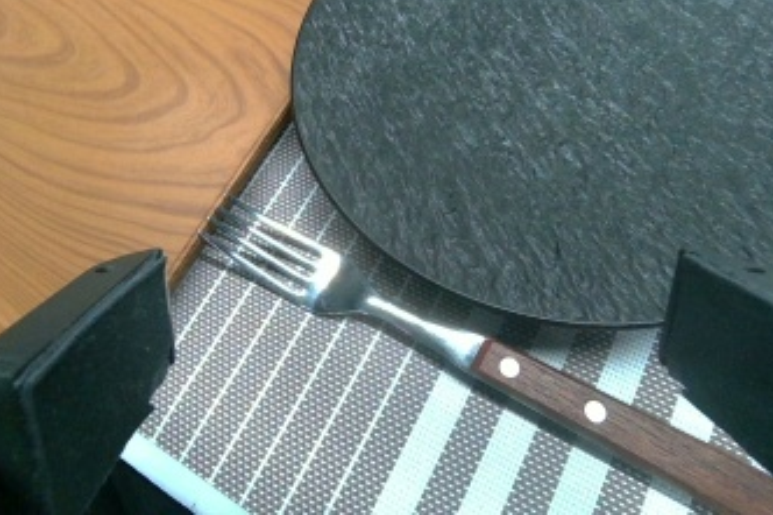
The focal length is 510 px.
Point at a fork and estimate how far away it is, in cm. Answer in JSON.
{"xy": [301, 269], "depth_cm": 19.0}
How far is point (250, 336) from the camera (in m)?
0.18
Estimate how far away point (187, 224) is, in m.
0.20
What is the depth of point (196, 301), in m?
0.19
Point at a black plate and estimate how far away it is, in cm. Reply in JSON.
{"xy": [578, 115], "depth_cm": 19.0}
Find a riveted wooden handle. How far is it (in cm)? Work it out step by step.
Location: (722, 481)
Edge pixels: (628, 460), (649, 418)
Size in the image = √((649 - 628)² + (460 - 418)²) = 47 px
True size ≈ 1.4 cm
Depth = focal length · true size / size in the image = 510 · 1.4 / 47 = 15.2 cm
